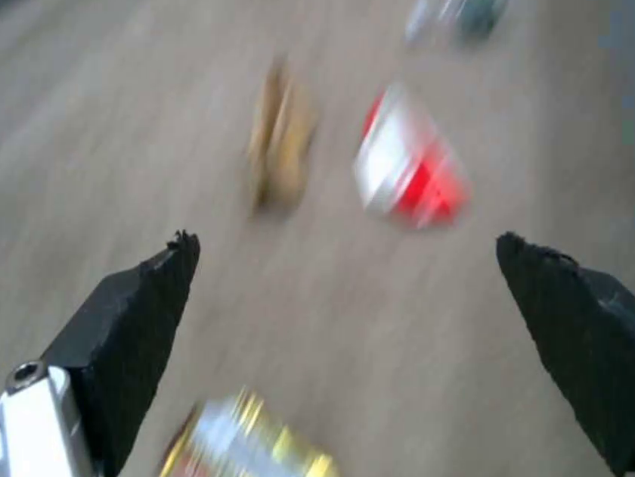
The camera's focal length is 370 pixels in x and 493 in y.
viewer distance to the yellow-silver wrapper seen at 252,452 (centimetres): 31.6
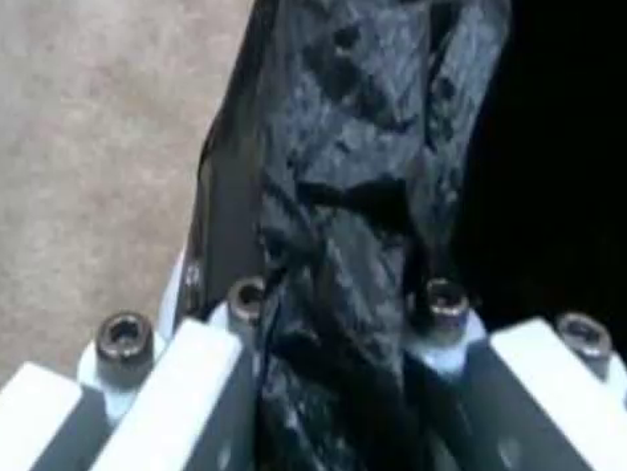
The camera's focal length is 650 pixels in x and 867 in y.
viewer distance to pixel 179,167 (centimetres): 58.1
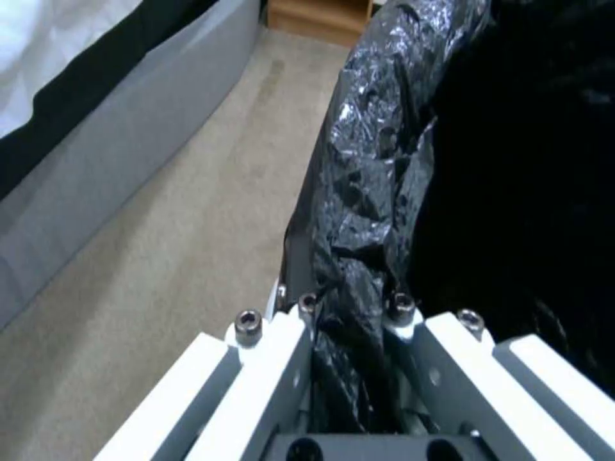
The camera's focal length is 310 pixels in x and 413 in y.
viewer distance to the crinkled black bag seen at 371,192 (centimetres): 10.6
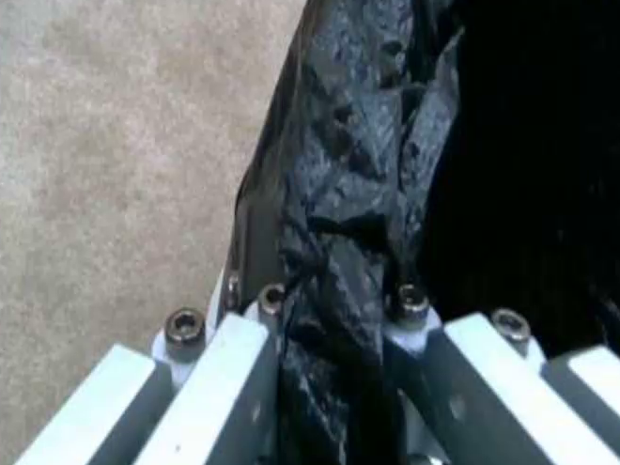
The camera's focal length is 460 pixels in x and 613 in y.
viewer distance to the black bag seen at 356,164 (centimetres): 10.8
